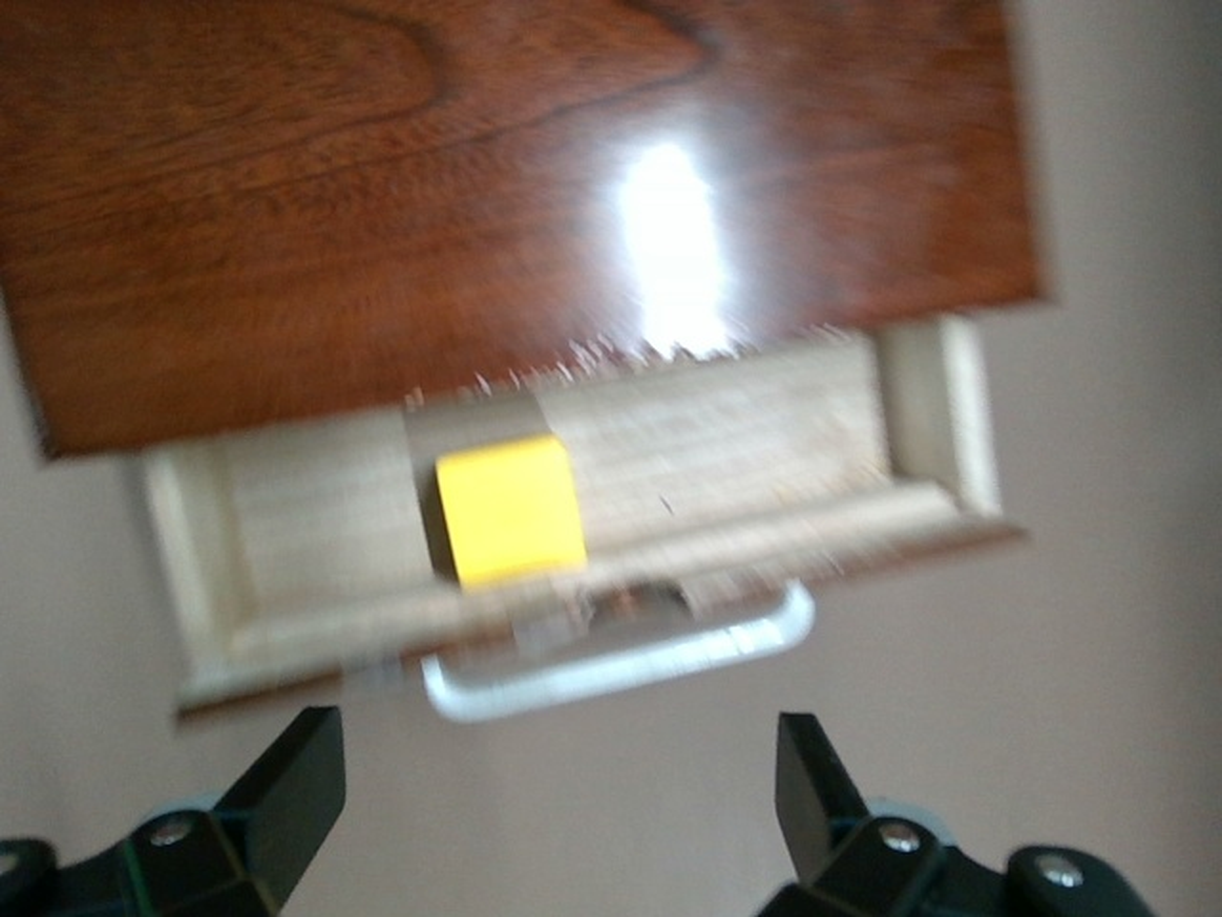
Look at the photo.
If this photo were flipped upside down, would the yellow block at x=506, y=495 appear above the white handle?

no

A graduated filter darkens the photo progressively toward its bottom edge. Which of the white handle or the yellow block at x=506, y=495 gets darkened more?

the white handle

